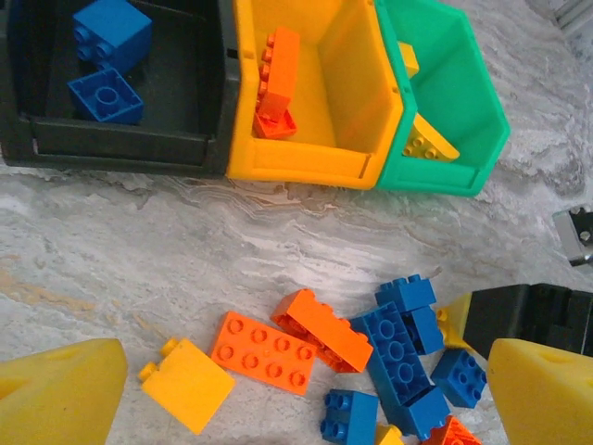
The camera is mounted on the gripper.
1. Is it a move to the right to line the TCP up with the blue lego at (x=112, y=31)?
no
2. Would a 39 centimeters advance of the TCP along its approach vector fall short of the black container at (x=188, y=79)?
no
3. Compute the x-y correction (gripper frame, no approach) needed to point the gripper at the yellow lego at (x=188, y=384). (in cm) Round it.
The alignment correction needed for the yellow lego at (x=188, y=384) in the gripper frame is 6 centimeters left and 9 centimeters down.
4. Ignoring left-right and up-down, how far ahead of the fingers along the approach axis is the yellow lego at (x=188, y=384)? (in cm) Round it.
6 centimeters from the fingertips.
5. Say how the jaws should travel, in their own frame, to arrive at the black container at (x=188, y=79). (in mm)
It's 93 millimeters left, 51 millimeters up and 238 millimeters forward.
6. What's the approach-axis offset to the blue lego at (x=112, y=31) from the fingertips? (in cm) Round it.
20 centimeters.
